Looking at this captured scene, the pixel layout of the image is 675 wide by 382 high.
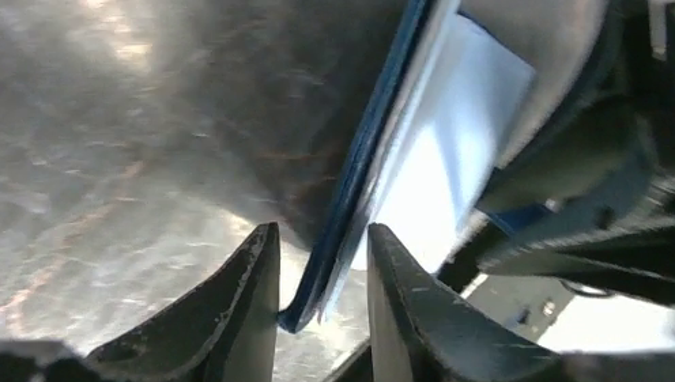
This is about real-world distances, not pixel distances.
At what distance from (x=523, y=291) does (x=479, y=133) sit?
0.15 m

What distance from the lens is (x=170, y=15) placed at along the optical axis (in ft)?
0.47

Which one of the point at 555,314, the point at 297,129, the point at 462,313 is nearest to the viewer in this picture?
the point at 462,313

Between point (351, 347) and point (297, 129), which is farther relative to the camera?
point (351, 347)

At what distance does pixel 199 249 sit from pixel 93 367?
0.15 meters

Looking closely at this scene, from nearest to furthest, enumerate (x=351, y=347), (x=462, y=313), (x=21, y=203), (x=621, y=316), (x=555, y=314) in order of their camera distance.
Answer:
(x=462, y=313), (x=21, y=203), (x=351, y=347), (x=555, y=314), (x=621, y=316)

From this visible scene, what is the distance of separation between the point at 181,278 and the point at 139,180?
1.52 inches

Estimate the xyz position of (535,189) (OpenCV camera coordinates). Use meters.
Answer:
(0.084, -0.001, 0.252)

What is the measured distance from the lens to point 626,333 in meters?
0.53

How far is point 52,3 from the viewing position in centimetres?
12.6

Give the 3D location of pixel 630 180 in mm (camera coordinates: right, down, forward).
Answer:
(87, -3, 176)

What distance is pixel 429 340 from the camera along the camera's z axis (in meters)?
0.08

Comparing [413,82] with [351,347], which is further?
[351,347]

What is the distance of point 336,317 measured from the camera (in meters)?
0.24

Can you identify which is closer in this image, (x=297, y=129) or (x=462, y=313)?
(x=462, y=313)

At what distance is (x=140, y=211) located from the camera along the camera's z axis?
163 millimetres

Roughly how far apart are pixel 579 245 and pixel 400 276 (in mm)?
144

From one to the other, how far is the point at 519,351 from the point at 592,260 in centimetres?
16.8

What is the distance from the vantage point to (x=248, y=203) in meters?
0.19

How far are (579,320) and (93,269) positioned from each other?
0.37m

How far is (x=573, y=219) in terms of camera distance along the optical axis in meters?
0.21

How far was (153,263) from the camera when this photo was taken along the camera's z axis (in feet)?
0.57

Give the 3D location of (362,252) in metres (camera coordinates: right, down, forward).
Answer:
(0.009, 0.022, 0.216)
